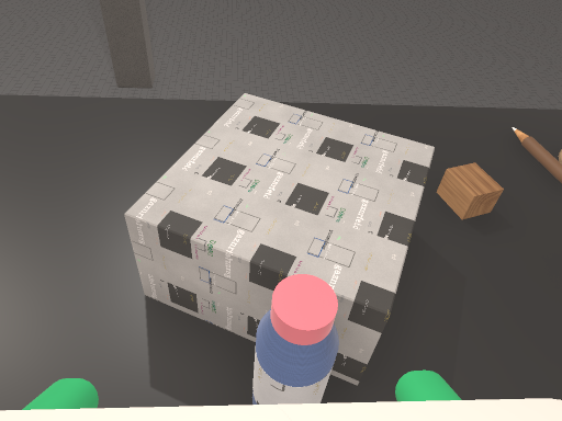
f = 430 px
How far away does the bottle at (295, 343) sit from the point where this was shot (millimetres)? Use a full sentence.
The bottle at (295, 343) lies at roughly 194 millimetres from the camera.
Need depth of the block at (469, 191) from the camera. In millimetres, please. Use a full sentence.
Relative to the camera, the block at (469, 191) sits at a depth of 382 millimetres.
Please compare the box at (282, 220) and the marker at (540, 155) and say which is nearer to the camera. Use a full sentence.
Of the two, the box at (282, 220) and the marker at (540, 155), the one nearest the camera is the box.
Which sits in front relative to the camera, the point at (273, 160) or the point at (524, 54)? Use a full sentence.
For the point at (273, 160) versus the point at (524, 54), closer to the camera is the point at (273, 160).
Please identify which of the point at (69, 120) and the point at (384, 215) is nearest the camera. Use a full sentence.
Looking at the point at (69, 120) and the point at (384, 215), the camera sits closer to the point at (384, 215).
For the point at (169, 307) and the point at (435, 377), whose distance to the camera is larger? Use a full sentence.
Of the point at (169, 307) and the point at (435, 377), the more remote from the camera is the point at (169, 307).
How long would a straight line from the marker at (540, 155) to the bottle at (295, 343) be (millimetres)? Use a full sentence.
The vector from the marker at (540, 155) to the bottle at (295, 343) has a length of 403 millimetres.
